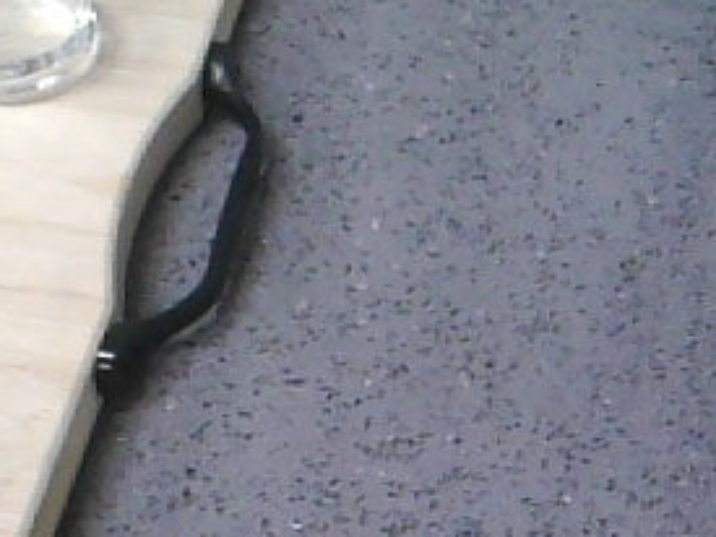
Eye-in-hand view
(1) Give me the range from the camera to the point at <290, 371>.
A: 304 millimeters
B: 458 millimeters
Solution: A
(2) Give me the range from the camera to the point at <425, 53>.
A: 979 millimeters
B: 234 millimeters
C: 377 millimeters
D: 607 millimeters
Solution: C
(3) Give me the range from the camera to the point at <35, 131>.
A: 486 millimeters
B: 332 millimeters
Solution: B
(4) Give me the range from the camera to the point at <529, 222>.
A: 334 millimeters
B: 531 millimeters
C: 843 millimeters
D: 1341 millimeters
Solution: A
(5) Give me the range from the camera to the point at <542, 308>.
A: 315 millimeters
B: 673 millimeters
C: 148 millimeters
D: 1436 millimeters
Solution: A
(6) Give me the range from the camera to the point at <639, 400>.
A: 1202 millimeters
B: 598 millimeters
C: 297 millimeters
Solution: C
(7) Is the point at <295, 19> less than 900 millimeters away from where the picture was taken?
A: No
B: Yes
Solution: B
